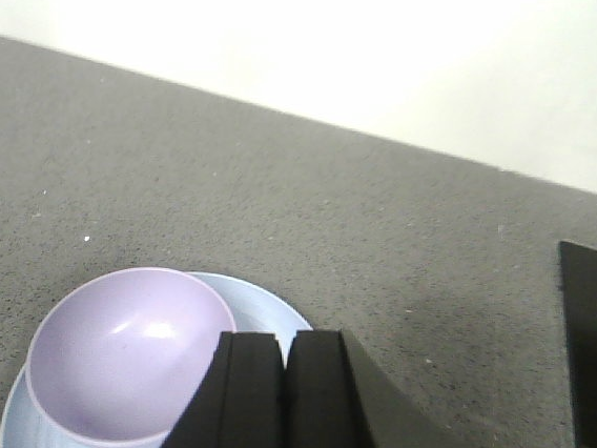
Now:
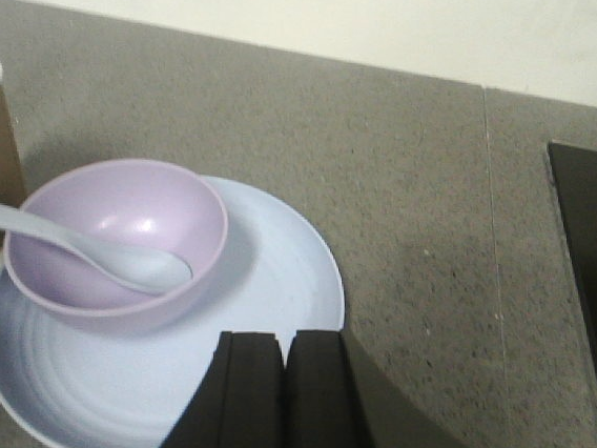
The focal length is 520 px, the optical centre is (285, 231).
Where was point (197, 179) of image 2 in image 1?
[210, 292]
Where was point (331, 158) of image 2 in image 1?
[344, 247]
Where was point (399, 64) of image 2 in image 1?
[419, 141]
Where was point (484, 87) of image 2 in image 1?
[501, 170]
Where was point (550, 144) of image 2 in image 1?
[562, 242]
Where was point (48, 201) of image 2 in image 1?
[67, 312]
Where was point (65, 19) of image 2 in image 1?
[97, 74]
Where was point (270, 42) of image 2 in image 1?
[293, 109]
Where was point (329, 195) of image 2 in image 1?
[339, 291]
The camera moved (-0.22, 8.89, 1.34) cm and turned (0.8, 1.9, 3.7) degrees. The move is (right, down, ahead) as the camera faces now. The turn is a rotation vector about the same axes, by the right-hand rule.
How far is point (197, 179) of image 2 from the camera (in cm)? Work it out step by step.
In image 1: (210, 292)
Lens distortion: small
Without the rotation = (210, 292) rotated by (-0.8, -1.9, -3.7) degrees = (197, 305)
Shift in y = 305 − 179 = 126 px
Pixels from centre = 305 − 231 = 74 px
Depth = (focal length × move down − pixels from centre × move ahead) ÷ shift = (520 × 8.89 − 74 × 1.34) ÷ 126 = (4622.8 − 99.16) ÷ 126 = 4523.64 ÷ 126 = 35.9 cm
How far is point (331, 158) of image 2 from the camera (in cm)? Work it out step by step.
In image 1: (344, 247)
Lens distortion: small
Without the rotation = (344, 247) rotated by (-0.8, -1.9, -3.7) degrees = (328, 251)
Shift in y = 251 − 158 = 93 px
Pixels from centre = 251 − 231 = 20 px
Depth = (focal length × move down − pixels from centre × move ahead) ÷ shift = (520 × 8.89 − 20 × 1.34) ÷ 93 = (4622.8 − 26.8) ÷ 93 = 4596 ÷ 93 = 49.4 cm
